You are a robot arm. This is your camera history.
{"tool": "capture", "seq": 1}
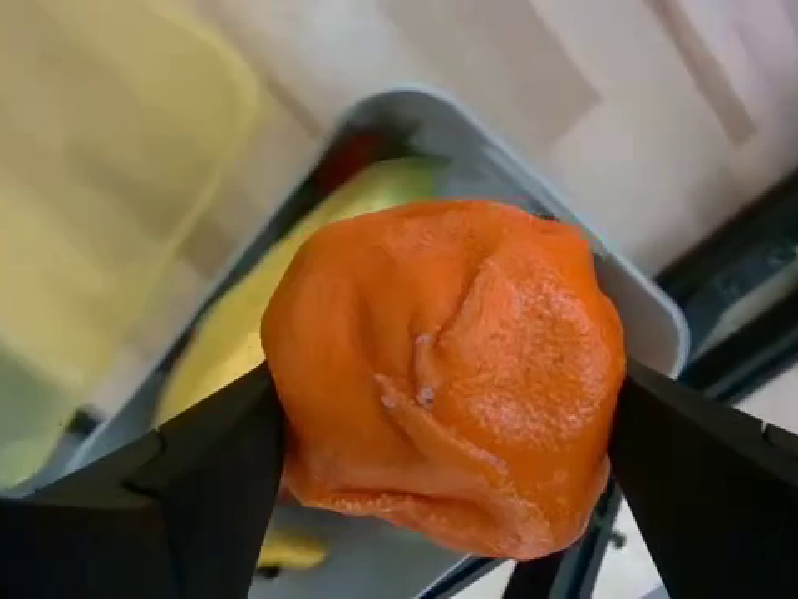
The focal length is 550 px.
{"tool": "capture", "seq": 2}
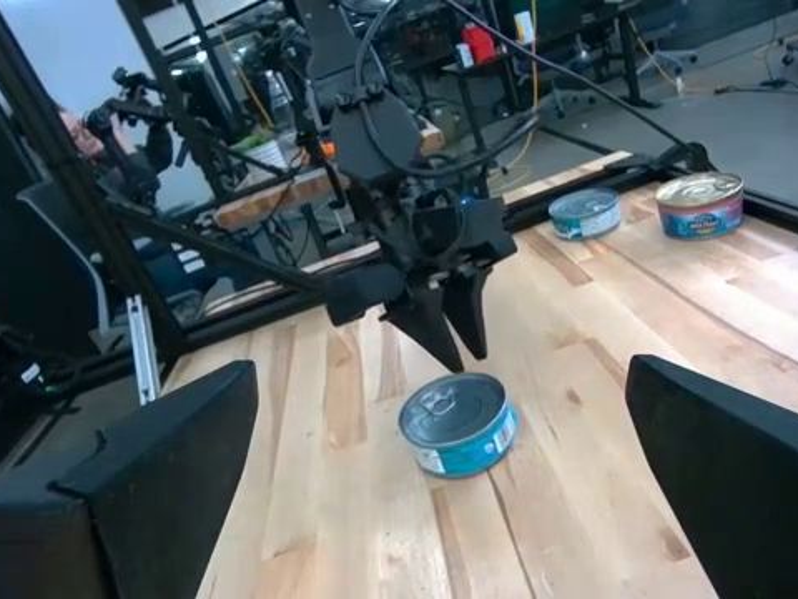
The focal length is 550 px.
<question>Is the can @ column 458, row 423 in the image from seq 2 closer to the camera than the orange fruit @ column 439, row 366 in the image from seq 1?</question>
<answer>nope</answer>
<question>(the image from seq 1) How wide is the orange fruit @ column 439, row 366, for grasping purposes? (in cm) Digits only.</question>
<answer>6.1</answer>
